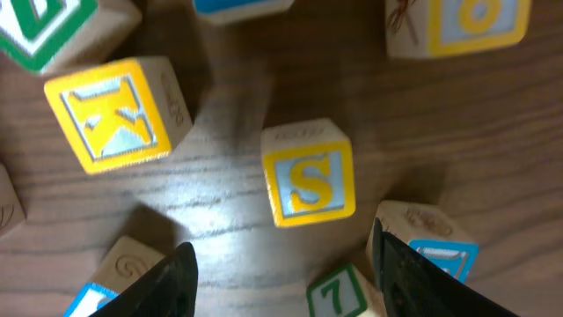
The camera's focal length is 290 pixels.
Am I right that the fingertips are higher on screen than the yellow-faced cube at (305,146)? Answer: No.
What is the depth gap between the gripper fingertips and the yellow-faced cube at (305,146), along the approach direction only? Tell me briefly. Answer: Roughly 16 mm ahead of the tips.
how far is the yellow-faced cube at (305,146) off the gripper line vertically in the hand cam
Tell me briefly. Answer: Looks like 35 mm up.
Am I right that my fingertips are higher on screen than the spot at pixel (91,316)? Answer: Yes.
